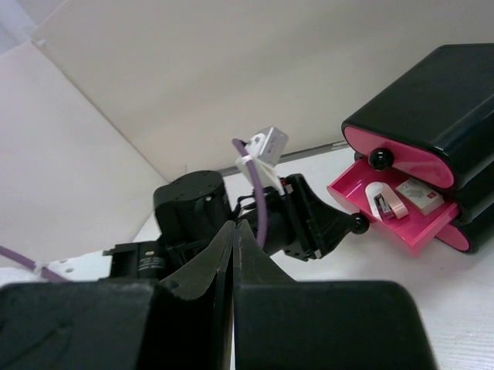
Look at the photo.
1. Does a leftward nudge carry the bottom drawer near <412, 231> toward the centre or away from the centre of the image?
toward the centre
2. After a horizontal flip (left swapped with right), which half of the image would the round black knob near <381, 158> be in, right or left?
left
